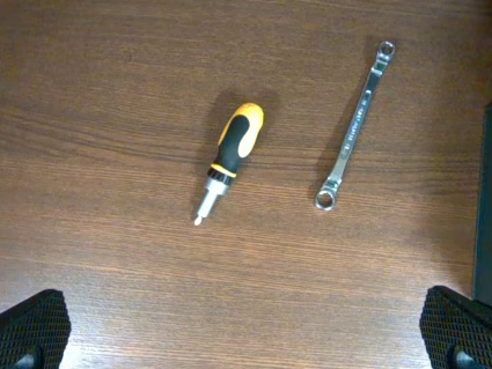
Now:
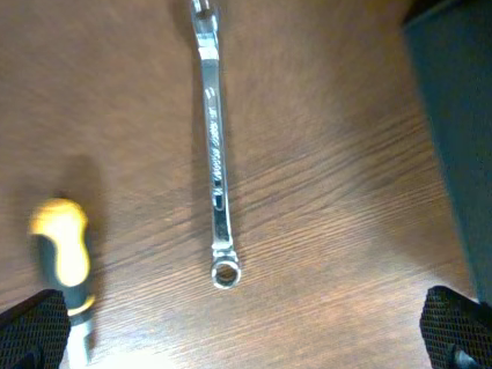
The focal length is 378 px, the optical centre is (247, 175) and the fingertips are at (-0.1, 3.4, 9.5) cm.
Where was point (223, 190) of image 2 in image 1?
[350, 147]
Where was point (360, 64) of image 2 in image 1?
[454, 117]
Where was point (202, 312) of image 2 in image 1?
[293, 222]
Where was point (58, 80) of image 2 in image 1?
[284, 45]
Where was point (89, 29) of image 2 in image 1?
[315, 30]
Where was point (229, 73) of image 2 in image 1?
[380, 88]
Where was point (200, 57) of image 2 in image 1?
[370, 72]
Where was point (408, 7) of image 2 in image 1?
out of view
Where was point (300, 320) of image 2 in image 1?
[353, 258]
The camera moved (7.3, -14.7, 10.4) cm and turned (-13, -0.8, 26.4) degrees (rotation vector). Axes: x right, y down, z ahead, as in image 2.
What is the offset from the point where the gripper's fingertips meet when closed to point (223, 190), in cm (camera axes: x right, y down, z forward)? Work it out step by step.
Same point in image 1: (350, 147)
Lens distortion: small
Without the rotation = (350, 147) rotated by (13, 0.8, -26.4) degrees = (317, 13)
Shift in y = 13 - 190 = -177 px
Pixels from centre = 13 - 175 = -162 px
Depth = (focal length · move down - pixels from centre · move ahead) / shift = (378 · (-14.7) - (-162) · 10.4) / (-177) = (-5556.6 - (-1684.8)) / (-177) = -3871.8 / (-177) = 21.9 cm
Right of the camera = (x - centre x) · depth / focal length = (223 - 247) · 21.9 / 378 = -1.4 cm
Down from the camera = (y - centre y) · depth / focal length = (190 - 175) · 21.9 / 378 = 0.9 cm
From the fingertips = (right, down, depth) - fingertips = (-1.4, 0.9, 21.9) - (-0.1, 3.4, 9.5) = (-1.3, -2.5, 12.4) cm
Between the fingers? no
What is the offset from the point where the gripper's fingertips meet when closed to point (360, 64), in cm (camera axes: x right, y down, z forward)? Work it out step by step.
Same point in image 1: (454, 117)
Lens distortion: small
Without the rotation = (454, 117) rotated by (13, 0.8, -26.4) degrees = (408, -73)
Shift in y = -73 - 64 = -137 px
Pixels from centre = -73 - 175 = -248 px
Depth = (focal length · move down - pixels from centre · move ahead) / shift = (378 · (-14.7) - (-248) · 10.4) / (-137) = (-5556.6 - (-2579.2)) / (-137) = -2977.4 / (-137) = 21.7 cm
Right of the camera = (x - centre x) · depth / focal length = (360 - 247) · 21.7 / 378 = 6.5 cm
Down from the camera = (y - centre y) · depth / focal length = (64 - 175) · 21.7 / 378 = -6.4 cm
From the fingertips = (right, down, depth) - fingertips = (6.5, -6.4, 21.7) - (-0.1, 3.4, 9.5) = (6.6, -9.8, 12.2) cm
Between the fingers? no
